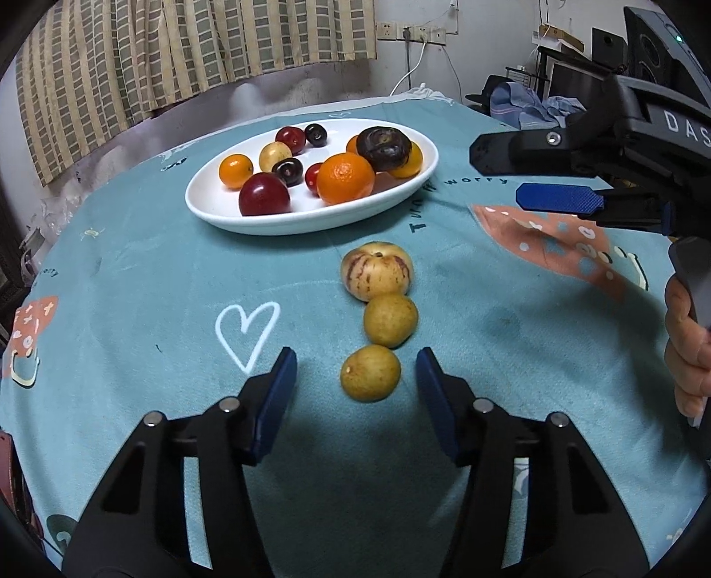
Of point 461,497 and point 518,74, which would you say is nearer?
point 461,497

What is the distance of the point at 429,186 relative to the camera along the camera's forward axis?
0.25m

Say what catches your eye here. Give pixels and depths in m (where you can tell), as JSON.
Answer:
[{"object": "pale striped fruit", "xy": [377, 271], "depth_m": 0.142}, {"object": "yellow-brown round fruit", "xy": [390, 320], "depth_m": 0.127}, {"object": "white oval plate", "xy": [213, 209]}, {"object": "curtain", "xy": [178, 49]}]

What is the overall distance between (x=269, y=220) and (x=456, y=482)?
0.17 metres

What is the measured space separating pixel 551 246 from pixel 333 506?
0.22 metres

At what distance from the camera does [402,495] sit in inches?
3.41

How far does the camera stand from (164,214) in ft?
0.82

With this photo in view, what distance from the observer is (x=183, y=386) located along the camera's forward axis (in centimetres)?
12.4

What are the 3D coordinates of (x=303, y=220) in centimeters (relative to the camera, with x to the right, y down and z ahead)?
(-3.3, -3.9, 16.6)

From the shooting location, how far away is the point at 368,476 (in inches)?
3.70

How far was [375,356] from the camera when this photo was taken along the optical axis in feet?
0.38

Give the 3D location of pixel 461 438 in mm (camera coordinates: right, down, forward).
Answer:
(31, 46, 66)

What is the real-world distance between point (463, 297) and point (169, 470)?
16.3 cm

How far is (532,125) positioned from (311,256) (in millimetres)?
1023

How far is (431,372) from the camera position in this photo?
99 mm

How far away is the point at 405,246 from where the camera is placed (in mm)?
189

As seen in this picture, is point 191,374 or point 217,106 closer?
point 191,374

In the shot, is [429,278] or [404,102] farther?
[404,102]
